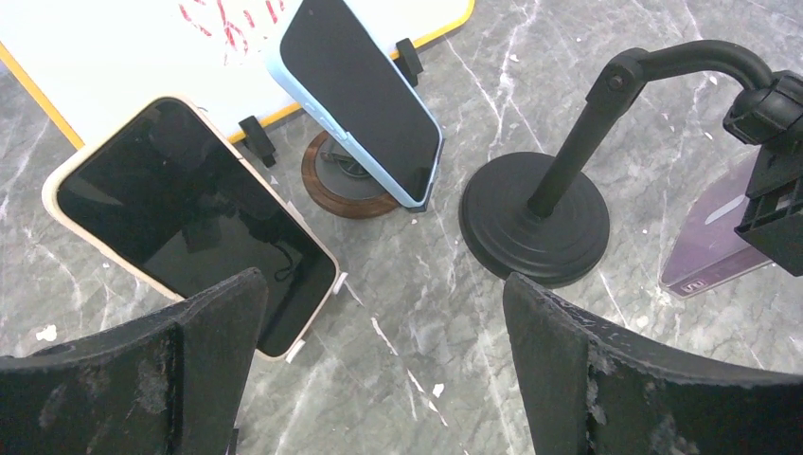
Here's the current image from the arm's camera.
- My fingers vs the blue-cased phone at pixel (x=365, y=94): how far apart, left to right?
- left 1.7 cm
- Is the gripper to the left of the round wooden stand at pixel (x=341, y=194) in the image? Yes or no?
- no
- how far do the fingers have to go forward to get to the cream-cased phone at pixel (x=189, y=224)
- 4.4 cm
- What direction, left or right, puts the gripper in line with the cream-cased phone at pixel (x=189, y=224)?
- left
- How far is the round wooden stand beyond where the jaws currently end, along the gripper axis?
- 13.7 cm
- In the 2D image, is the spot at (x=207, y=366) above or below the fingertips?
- below
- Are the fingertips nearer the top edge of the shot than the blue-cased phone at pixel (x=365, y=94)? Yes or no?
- no
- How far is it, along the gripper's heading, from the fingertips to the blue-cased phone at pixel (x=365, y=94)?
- 14.6 cm
